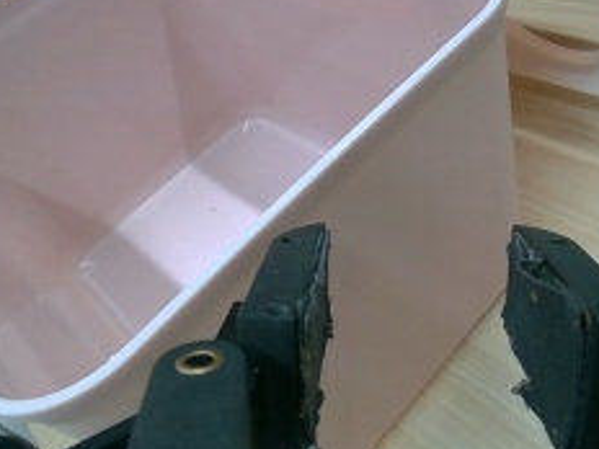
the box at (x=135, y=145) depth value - 12.7 inches
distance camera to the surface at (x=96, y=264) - 12.6 inches
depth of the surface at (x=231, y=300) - 3.7 inches
